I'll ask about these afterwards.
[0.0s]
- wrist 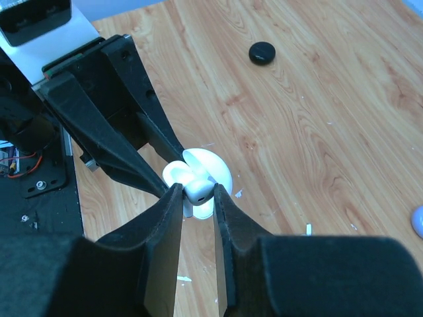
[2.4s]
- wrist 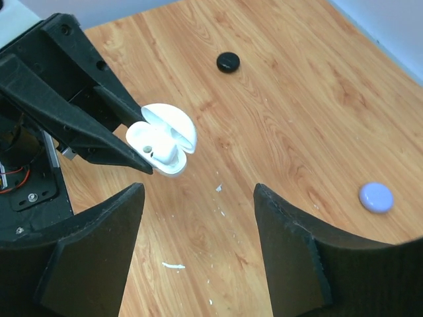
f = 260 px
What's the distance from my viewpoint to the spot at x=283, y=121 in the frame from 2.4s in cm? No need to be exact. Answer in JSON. {"answer_cm": 49}
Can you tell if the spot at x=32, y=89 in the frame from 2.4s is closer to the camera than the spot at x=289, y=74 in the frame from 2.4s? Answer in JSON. {"answer": true}
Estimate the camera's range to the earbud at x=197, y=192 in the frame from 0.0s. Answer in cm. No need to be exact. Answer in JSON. {"answer_cm": 14}
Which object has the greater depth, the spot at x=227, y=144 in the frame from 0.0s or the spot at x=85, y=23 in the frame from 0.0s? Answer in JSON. {"answer": "spot at x=227, y=144 in the frame from 0.0s"}
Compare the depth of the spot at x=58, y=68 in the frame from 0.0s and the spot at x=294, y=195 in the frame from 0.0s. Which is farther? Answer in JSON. {"answer": "spot at x=294, y=195 in the frame from 0.0s"}
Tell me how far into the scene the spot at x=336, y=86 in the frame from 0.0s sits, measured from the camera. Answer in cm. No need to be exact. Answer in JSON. {"answer_cm": 45}
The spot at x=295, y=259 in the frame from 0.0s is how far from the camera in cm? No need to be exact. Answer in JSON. {"answer_cm": 3}
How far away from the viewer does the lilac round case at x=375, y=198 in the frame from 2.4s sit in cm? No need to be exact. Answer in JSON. {"answer_cm": 40}
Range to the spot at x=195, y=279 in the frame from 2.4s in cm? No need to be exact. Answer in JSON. {"answer_cm": 37}
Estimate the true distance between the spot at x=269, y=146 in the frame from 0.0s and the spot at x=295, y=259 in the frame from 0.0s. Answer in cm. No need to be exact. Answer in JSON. {"answer_cm": 38}
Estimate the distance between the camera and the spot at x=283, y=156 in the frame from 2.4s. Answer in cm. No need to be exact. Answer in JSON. {"answer_cm": 45}
